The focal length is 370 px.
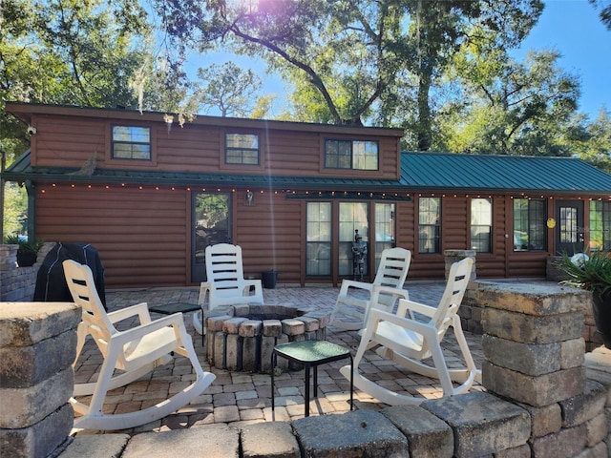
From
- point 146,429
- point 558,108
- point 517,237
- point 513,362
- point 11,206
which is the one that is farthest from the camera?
point 11,206

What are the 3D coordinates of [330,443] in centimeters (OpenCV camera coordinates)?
(9, 77, 134)

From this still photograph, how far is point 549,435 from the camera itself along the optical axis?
169 centimetres

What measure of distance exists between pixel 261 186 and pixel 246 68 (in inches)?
505

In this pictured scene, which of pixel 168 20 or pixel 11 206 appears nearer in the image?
pixel 168 20

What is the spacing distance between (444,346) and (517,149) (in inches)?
733

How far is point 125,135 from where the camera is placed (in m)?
7.85

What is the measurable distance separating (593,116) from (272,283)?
23.2 meters

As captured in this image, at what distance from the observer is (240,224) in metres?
8.09

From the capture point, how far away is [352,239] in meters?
8.60

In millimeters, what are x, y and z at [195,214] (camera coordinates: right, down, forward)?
(-2349, -315, 7953)

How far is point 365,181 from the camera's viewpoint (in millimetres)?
8703

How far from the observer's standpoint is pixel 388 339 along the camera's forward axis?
2.79m

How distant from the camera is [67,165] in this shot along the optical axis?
24.6ft

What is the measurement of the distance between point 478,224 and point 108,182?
27.8 feet

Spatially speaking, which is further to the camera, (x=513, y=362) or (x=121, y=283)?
(x=121, y=283)

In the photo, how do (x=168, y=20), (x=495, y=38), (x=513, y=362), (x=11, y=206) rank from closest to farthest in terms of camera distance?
1. (x=513, y=362)
2. (x=168, y=20)
3. (x=495, y=38)
4. (x=11, y=206)

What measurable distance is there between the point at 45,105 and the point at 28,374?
7.94 m

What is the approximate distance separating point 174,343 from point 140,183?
5.36m

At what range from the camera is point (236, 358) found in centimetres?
314

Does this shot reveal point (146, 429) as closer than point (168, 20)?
Yes

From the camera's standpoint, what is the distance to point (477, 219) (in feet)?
30.9

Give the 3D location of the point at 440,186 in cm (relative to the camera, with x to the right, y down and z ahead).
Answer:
(315, -99, 871)
